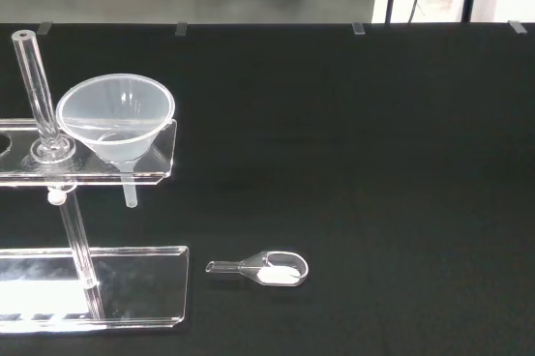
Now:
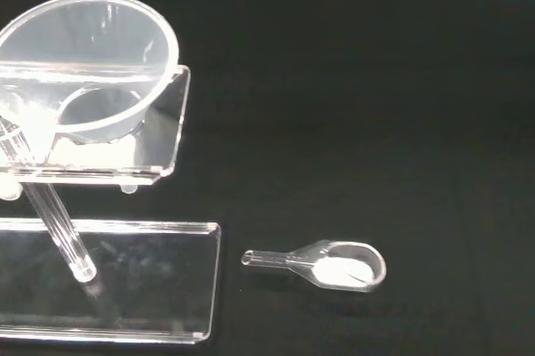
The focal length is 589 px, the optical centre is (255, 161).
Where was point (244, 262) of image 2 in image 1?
[207, 270]
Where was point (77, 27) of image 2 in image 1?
[109, 94]
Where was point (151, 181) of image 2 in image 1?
[156, 182]
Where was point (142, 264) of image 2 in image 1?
[131, 277]
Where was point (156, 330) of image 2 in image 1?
[143, 317]
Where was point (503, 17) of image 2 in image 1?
[388, 110]
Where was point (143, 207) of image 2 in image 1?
[129, 239]
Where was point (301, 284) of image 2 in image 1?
[249, 285]
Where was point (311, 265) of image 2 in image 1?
[256, 269]
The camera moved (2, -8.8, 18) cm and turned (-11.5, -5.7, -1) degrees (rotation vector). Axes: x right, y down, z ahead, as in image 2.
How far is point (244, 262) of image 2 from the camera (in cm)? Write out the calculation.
In image 1: (207, 270)
Lens distortion: small
Corrected for the turn = (207, 270) rotated by (11.5, 5.7, 1) degrees = (265, 150)
Disparity in y = 150 - 262 = -112 px
Pixels from centre = 150 - 161 = -11 px
Depth = (focal length * move down - pixels from centre * move ahead) / disparity = (589 * (-8.8) - (-11) * 18) / (-112) = (-5183.2 - (-198)) / (-112) = -4985.2 / (-112) = 44.5 cm
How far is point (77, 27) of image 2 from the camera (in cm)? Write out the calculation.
In image 1: (109, 94)
Lens distortion: small
Corrected for the turn = (109, 94) rotated by (11.5, 5.7, 1) degrees = (167, -30)
Disparity in x = 167 - 77 = 90 px
Pixels from centre = 167 - 255 = -88 px
Depth = (focal length * move right - pixels from centre * move ahead) / disparity = (589 * 2 - (-88) * 18) / 90 = (1178 - (-1584)) / 90 = 2762 / 90 = 30.7 cm
